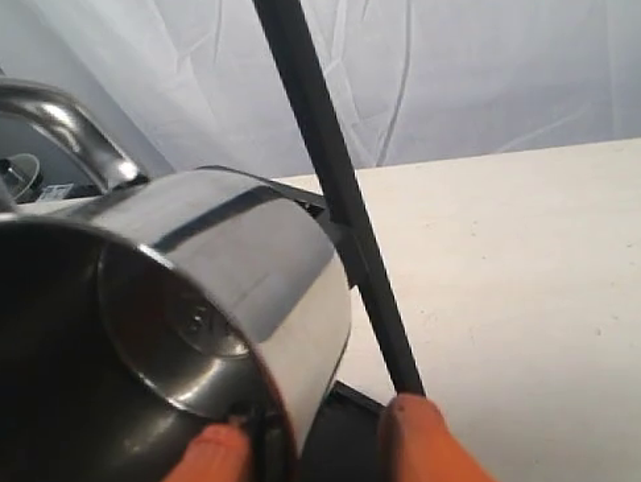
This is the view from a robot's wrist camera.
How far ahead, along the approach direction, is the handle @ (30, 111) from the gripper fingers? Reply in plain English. Approx. 0.046 metres.
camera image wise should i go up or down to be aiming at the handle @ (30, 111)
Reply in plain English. Should be up.
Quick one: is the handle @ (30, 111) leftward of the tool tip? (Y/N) Y.
